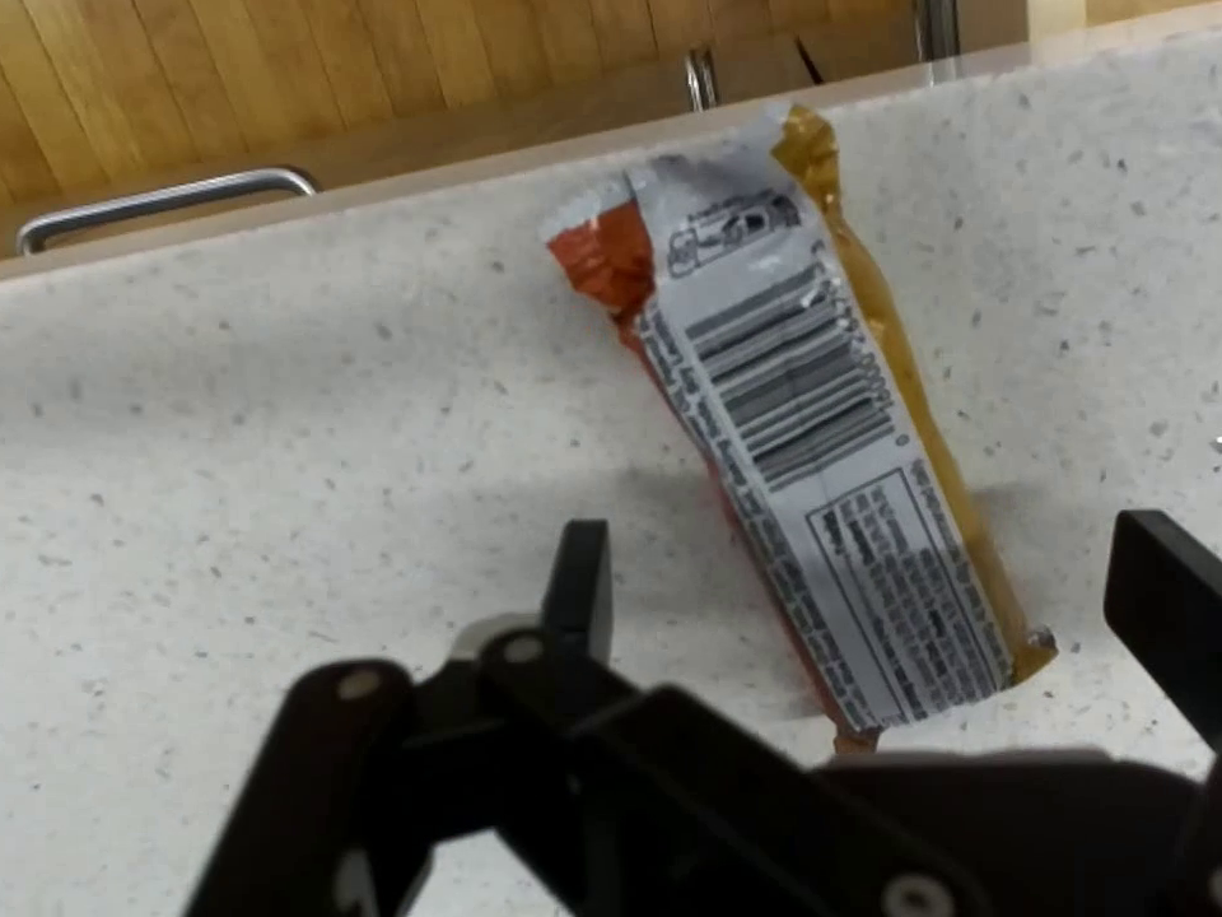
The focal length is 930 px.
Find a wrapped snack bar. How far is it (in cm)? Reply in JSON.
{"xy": [810, 433], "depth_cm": 15.1}
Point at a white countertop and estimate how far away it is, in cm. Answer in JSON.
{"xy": [181, 536], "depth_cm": 20.1}
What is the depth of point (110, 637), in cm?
21.5
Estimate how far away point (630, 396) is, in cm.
17.8
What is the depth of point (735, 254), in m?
0.143
